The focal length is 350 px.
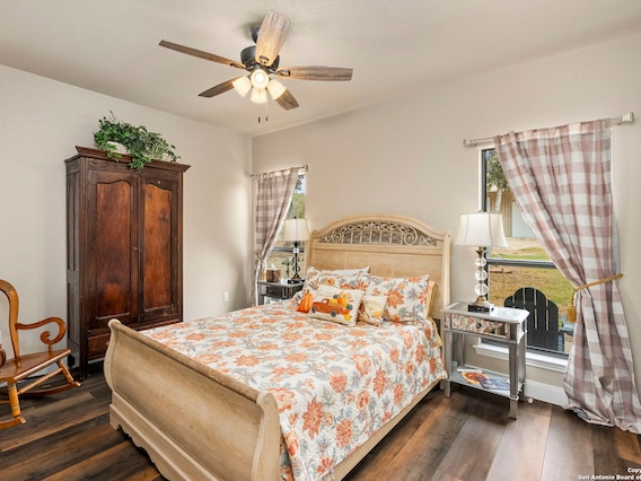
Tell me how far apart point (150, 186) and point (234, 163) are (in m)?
1.58

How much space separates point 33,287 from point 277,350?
2.70 metres

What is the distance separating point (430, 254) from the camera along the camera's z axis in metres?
3.39

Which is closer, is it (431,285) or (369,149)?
(431,285)

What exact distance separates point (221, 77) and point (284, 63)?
0.70m

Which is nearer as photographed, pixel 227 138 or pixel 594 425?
pixel 594 425

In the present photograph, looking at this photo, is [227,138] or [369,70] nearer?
[369,70]

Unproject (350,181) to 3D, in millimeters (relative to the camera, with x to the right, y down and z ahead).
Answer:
(353, -705, 4188)

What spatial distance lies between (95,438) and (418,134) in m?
3.74

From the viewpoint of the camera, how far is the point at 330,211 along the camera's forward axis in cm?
437

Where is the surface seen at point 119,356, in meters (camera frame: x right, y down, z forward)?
(-1.43, 0.82, 2.45)

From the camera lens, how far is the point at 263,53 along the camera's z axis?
7.26 ft

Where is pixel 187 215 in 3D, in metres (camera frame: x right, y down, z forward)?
(-1.74, -0.33, 4.56)

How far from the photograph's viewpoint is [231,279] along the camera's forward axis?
16.7ft

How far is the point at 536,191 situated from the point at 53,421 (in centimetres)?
411

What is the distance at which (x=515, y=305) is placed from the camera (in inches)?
125

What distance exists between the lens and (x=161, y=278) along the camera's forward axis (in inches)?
151

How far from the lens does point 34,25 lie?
2485 millimetres

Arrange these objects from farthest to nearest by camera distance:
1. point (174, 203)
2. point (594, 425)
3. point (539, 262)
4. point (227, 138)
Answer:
point (227, 138) > point (174, 203) > point (539, 262) > point (594, 425)

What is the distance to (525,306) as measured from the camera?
3.13m

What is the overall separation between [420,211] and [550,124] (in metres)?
1.29

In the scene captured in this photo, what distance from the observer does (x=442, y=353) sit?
306 cm

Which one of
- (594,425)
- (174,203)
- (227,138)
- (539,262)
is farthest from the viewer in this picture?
(227,138)
